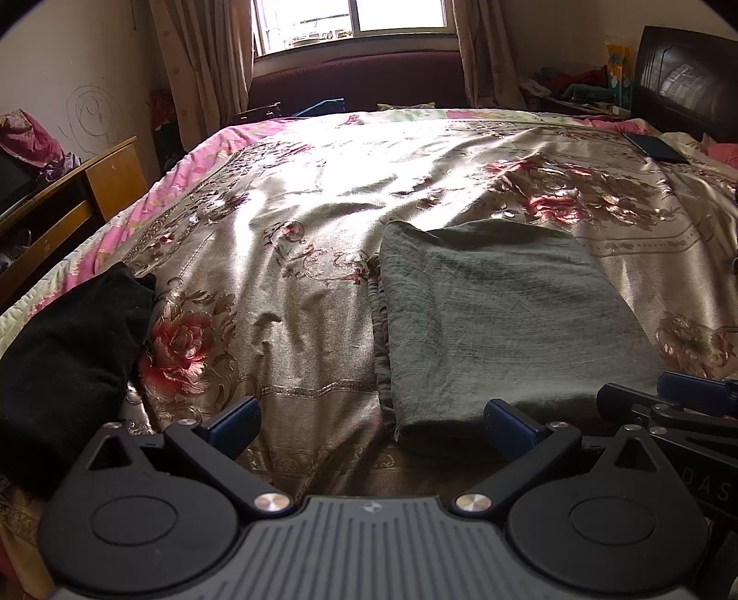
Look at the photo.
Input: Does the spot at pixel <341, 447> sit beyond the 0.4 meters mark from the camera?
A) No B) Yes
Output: A) No
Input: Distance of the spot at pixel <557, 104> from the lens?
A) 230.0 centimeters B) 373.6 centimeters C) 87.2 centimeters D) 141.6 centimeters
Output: D) 141.6 centimeters
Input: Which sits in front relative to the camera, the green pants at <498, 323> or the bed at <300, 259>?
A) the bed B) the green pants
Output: B) the green pants
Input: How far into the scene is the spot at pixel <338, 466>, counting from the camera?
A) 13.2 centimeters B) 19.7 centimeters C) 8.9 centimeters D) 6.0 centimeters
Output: B) 19.7 centimeters
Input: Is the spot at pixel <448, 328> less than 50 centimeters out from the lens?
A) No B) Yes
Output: B) Yes
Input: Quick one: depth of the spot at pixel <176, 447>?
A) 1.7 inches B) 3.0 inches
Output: B) 3.0 inches
